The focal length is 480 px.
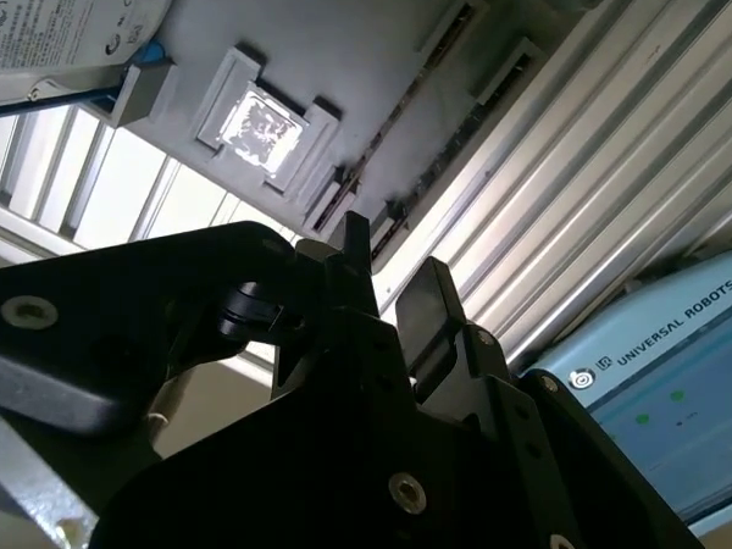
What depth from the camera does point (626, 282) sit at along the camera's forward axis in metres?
0.31

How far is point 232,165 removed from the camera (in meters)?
0.27

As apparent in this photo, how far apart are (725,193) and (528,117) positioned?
0.433 ft

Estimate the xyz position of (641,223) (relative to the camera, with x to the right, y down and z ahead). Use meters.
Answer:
(0.171, -0.031, 0.295)

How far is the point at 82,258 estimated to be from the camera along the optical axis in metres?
0.08

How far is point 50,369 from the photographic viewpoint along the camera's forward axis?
6.2cm

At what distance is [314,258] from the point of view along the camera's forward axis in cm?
11.7

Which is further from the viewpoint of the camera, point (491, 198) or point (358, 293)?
point (491, 198)

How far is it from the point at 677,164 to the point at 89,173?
348 mm

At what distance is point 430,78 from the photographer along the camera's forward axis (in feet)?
0.82

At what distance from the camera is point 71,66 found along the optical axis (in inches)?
7.45

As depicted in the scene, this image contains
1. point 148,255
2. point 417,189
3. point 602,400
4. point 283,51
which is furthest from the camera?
point 602,400

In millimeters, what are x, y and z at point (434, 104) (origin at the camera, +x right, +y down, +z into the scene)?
(37, -91, 257)

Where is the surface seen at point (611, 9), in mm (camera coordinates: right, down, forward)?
(125, -135, 241)

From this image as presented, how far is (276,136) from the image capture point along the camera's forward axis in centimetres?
25.8

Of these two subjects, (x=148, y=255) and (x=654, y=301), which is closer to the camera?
(x=148, y=255)

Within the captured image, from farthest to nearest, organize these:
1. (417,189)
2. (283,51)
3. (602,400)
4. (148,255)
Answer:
(602,400) > (417,189) > (283,51) > (148,255)

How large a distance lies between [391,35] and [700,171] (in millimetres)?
197

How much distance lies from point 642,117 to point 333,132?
0.17 m

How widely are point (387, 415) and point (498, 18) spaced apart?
0.754 feet

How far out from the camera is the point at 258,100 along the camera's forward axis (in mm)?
250

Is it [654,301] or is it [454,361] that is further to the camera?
[654,301]

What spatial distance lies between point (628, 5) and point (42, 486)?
0.30 meters
